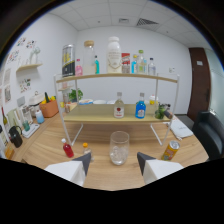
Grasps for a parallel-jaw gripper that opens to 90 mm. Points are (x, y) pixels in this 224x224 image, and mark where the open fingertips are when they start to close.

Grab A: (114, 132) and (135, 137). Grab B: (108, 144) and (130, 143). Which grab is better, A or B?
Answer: B

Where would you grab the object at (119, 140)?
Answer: [[107, 142], [131, 143]]

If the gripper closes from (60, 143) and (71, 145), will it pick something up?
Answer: Yes

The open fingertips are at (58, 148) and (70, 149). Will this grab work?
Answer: No

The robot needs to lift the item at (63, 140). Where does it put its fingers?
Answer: [[62, 145], [69, 144]]

